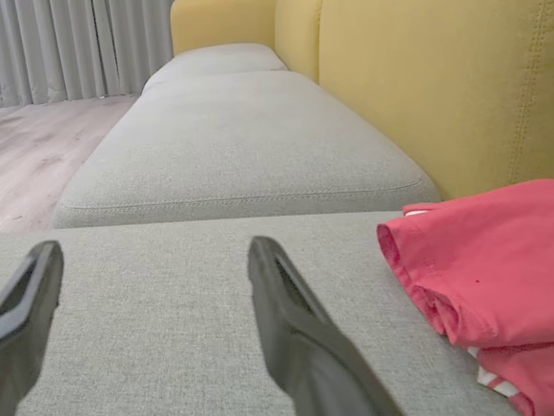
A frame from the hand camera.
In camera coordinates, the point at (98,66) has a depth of 3.5 m.
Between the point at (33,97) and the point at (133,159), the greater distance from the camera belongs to the point at (33,97).
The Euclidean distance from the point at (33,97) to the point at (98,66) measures 0.6 m.
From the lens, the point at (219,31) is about 2.8 m away.
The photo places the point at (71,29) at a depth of 3.4 m.
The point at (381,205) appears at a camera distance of 0.7 m.
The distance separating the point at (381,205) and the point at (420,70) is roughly 0.3 m.
